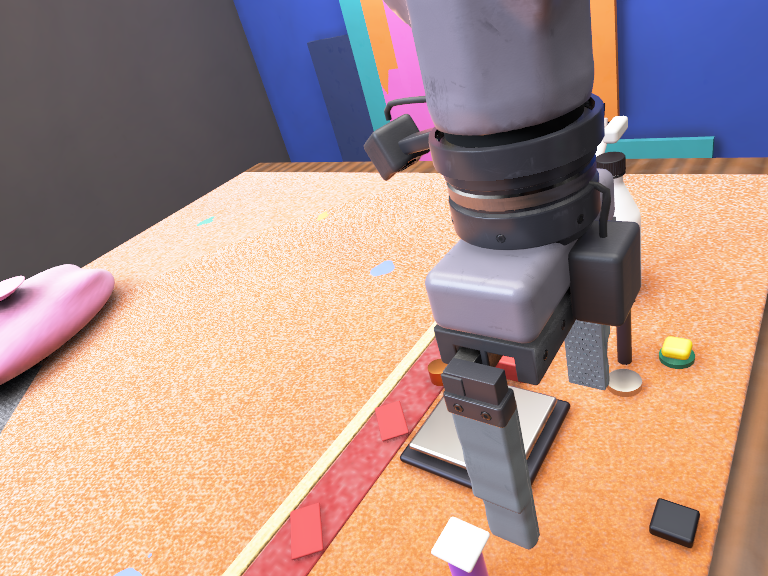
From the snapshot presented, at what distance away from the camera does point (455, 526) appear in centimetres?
41.7

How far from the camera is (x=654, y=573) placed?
431 millimetres

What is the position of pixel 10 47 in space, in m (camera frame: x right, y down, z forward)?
(-1.230, -0.792, 1.787)

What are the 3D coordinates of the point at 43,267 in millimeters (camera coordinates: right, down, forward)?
(-1225, -74, 1951)

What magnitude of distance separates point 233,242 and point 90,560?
759mm

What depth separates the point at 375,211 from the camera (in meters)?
1.173

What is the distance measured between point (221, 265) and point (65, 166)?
122.2 cm

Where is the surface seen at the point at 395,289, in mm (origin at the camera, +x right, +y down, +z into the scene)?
(19, 2, 886)

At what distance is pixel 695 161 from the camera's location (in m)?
1.014

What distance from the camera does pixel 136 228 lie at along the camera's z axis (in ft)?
7.236

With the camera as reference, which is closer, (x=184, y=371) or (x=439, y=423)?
(x=439, y=423)

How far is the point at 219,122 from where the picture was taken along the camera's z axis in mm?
2447

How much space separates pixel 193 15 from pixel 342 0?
68.1 cm

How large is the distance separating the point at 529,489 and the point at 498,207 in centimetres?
13.7

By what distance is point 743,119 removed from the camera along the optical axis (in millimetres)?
1585

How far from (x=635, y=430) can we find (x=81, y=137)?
2110 mm

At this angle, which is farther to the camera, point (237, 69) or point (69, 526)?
point (237, 69)

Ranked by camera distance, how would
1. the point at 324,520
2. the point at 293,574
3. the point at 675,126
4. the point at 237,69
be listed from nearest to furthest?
the point at 293,574, the point at 324,520, the point at 675,126, the point at 237,69

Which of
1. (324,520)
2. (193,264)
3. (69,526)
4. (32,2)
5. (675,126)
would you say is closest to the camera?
(324,520)

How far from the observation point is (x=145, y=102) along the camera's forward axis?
2167mm

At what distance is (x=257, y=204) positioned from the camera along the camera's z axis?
55.32 inches

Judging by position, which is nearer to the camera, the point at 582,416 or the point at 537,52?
the point at 537,52

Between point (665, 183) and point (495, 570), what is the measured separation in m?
0.760
